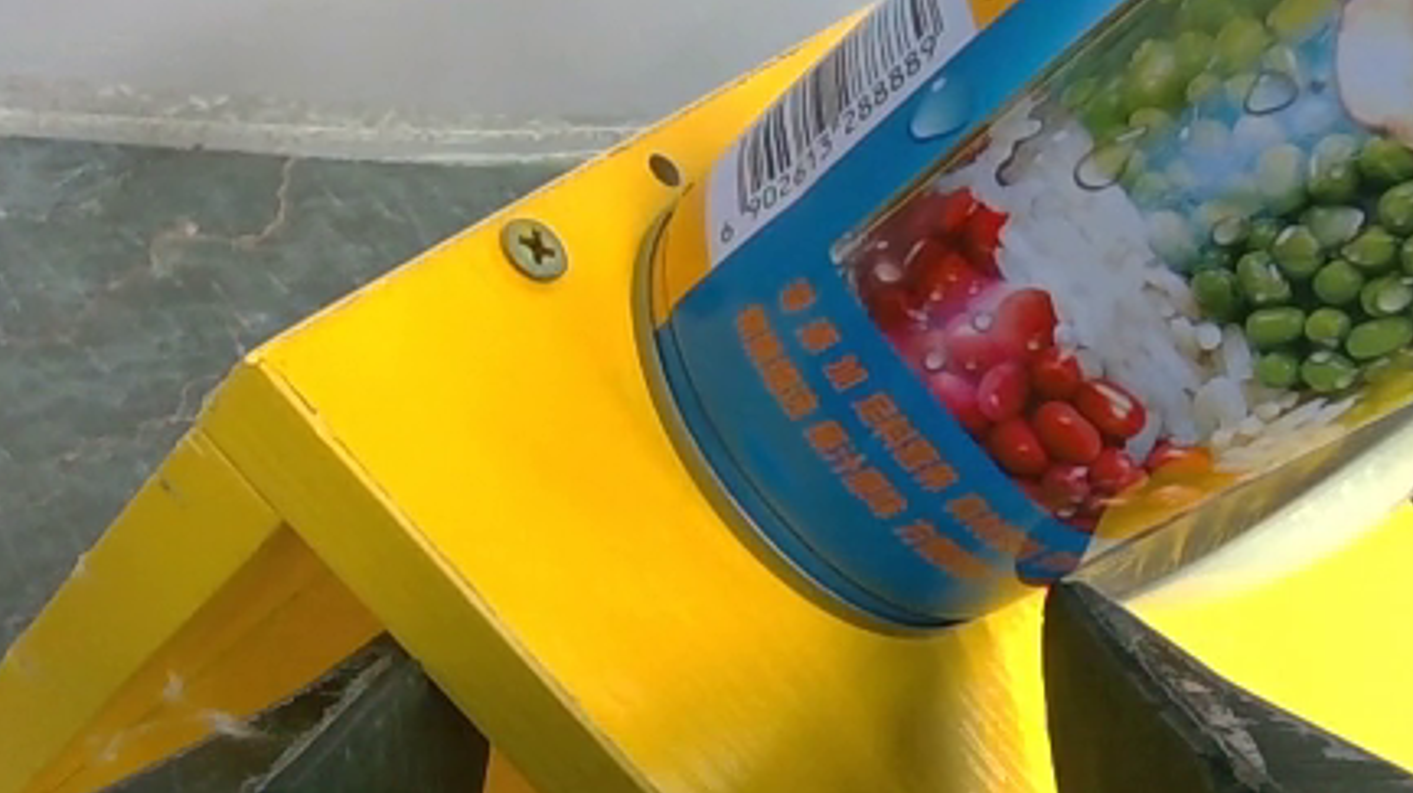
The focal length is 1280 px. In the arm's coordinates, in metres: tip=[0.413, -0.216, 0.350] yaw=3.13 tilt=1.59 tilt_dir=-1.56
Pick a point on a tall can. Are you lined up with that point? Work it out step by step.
Tall can: pixel (1385, 40)
Spot straight below the gripper: (763, 609)
Offset right in the image ≈ -0.011 m, after correcting for the viewing angle (in raw pixels, the point is right of the landing spot)
Offset up in the image ≈ 0.000 m
Image right, in the arm's axes = (cos(yaw), sin(yaw)) = (cos(3.13), sin(3.13)) = (-1.000, 0.012)
Image up, in the arm's axes = (-sin(yaw), cos(yaw)) = (-0.012, -1.000)
Move = offset right × image right + offset up × image up = -0.011 × (-1.000, 0.012) + 0.000 × (-0.012, -1.000) = (0.011, 0.000) m
New position = tip + move = (0.413, -0.216) + (0.011, 0.000) = (0.424, -0.216) m
Length of the move = √(0.011² + 0.000²) = 0.011 m
Lined up (within 0.02 m)? 0.011 < 0.02, so yes
